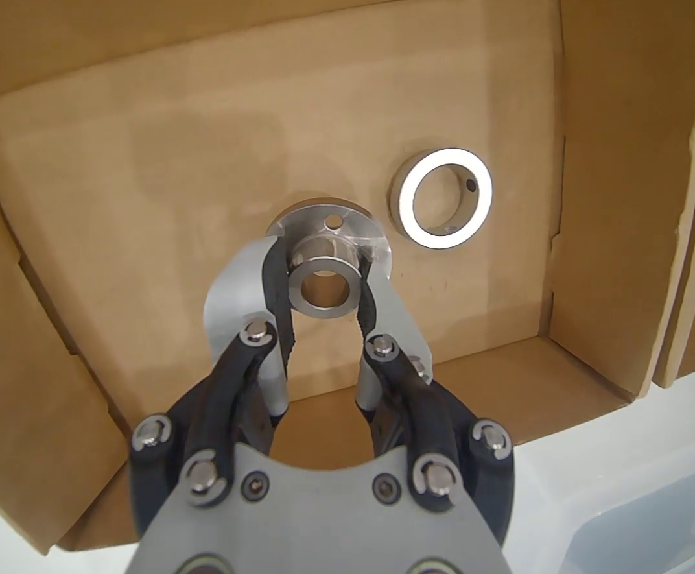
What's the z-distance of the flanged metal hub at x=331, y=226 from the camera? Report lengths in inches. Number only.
5.1

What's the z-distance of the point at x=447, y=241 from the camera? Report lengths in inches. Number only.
6.5

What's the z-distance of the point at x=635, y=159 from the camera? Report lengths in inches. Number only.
5.4

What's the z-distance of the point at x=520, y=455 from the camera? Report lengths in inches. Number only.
10.9

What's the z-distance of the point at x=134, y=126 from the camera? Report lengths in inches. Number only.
5.0

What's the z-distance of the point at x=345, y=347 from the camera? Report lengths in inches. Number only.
7.7

